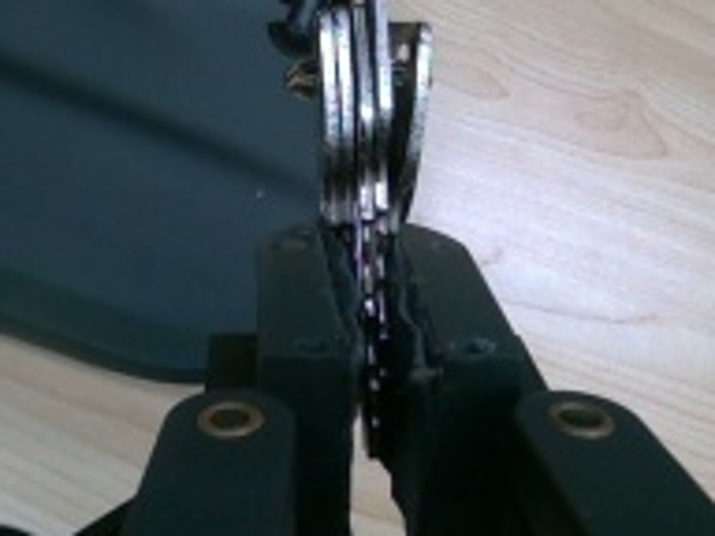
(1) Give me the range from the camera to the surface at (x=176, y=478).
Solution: 6.5 cm
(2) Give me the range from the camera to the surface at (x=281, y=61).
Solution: 29.8 cm
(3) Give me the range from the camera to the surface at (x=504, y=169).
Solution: 31.2 cm
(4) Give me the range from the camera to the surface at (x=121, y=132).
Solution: 29.0 cm
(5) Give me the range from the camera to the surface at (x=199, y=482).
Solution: 6.5 cm
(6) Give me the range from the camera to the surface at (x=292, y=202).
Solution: 29.9 cm
